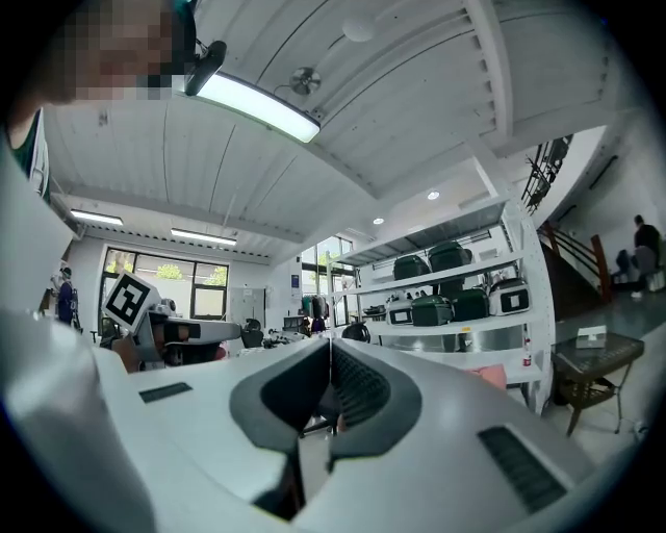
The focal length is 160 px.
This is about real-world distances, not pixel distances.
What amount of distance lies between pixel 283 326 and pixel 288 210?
3377 millimetres

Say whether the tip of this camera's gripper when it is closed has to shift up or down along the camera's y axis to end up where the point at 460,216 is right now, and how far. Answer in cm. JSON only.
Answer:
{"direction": "up", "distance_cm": 39.4}

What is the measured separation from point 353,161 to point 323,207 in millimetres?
992

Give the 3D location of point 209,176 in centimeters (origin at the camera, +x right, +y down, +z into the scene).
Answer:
(-154.8, -105.2, 150.7)

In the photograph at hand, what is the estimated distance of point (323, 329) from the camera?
5.03 m

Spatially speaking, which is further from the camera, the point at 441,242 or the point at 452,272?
the point at 441,242

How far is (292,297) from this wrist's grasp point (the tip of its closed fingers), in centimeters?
515.5

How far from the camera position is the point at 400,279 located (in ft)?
4.71

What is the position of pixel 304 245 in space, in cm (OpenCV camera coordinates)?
(-64.9, -34.3, 339.8)

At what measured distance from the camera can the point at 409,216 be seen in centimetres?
612.5

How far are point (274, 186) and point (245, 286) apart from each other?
2.87m

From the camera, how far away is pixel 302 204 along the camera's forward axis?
2377 millimetres

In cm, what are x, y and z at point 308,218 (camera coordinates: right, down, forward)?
(-46.4, -78.3, 279.4)

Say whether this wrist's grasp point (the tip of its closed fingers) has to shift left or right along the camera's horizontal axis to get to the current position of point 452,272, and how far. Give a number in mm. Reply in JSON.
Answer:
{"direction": "right", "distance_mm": 861}

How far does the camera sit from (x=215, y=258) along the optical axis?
375.3 cm

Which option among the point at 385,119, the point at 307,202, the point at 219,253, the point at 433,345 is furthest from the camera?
the point at 219,253

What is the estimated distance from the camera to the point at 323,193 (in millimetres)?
2172

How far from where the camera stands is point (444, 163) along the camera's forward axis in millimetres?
1437

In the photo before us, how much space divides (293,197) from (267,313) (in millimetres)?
3339

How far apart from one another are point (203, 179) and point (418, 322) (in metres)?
2.88

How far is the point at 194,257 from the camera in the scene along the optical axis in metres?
3.37

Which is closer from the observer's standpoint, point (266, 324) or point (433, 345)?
point (433, 345)

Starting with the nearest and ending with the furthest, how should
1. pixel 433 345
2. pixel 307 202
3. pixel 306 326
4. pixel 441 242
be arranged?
pixel 441 242, pixel 307 202, pixel 433 345, pixel 306 326

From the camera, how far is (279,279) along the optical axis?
479.8 cm

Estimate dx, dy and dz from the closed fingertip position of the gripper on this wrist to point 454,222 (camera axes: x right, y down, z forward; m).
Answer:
(0.991, -0.367, 0.969)

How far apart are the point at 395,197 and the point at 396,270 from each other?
1.09 metres
